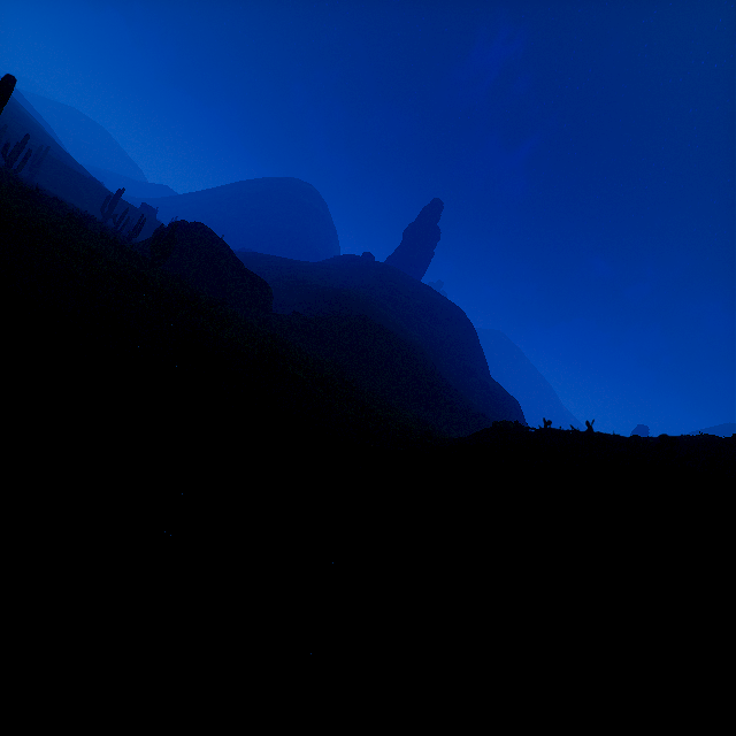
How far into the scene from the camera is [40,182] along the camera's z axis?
52438 mm

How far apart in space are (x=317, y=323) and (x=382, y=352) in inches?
293

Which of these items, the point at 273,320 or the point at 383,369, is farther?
the point at 383,369

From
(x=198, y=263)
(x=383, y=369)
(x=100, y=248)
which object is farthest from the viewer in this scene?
(x=383, y=369)

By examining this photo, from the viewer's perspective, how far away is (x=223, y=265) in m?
31.1

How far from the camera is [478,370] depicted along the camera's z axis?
237 ft

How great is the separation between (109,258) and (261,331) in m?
8.16

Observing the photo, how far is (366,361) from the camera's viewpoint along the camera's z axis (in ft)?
116

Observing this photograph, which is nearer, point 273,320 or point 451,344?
point 273,320

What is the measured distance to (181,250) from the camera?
3053 centimetres

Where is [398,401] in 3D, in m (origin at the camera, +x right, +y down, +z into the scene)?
(2.54, 2.83, 30.66)

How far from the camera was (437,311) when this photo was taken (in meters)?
77.2

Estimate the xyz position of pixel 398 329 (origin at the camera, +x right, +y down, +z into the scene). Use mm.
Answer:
(4619, -5840, 55781)

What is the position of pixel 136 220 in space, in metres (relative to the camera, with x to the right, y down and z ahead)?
(-39.65, -25.29, 62.97)

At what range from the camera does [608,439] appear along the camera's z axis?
6359mm

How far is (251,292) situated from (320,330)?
6.86m

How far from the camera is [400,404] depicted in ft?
98.6

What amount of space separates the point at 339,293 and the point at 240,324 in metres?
35.6

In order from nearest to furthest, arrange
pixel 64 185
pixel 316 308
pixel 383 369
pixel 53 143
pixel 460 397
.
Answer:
pixel 383 369 → pixel 316 308 → pixel 460 397 → pixel 64 185 → pixel 53 143

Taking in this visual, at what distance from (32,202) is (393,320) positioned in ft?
149

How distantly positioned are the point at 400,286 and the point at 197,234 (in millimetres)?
50915

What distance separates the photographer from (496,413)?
60.6m

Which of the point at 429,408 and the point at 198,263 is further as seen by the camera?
the point at 429,408
